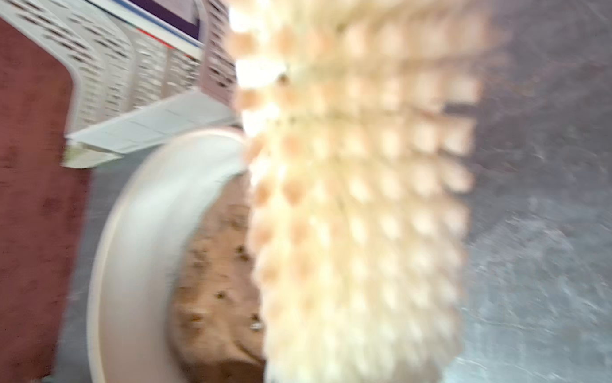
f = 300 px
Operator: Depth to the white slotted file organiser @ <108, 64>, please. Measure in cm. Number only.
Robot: 55.8
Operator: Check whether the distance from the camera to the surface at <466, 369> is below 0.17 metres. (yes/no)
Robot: No
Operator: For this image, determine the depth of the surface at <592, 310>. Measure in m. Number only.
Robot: 0.205
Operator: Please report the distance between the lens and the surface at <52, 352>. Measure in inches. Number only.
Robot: 26.0
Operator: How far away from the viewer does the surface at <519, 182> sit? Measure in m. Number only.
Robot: 0.247
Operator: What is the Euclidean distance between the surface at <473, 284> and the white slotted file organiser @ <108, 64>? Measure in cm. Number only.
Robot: 63.9
